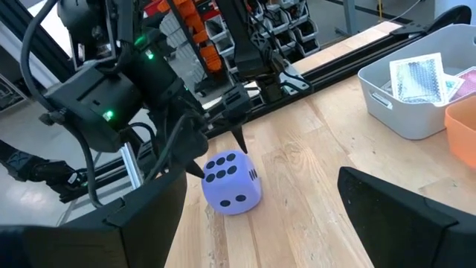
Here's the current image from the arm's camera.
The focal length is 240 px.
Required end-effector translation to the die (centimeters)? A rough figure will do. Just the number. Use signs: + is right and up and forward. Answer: -2, -14, 22
